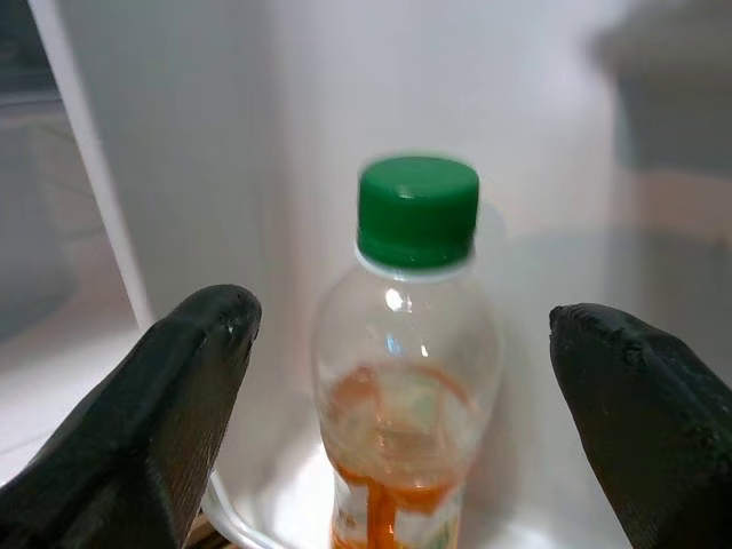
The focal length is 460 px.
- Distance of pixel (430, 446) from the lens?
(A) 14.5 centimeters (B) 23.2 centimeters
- A
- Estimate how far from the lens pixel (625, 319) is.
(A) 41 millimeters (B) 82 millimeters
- B
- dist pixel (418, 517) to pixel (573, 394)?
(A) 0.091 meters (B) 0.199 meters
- A
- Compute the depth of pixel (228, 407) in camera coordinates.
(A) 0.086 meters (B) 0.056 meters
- A
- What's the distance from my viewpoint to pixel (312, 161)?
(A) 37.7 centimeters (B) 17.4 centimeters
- B
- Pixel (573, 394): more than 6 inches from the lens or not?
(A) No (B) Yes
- A
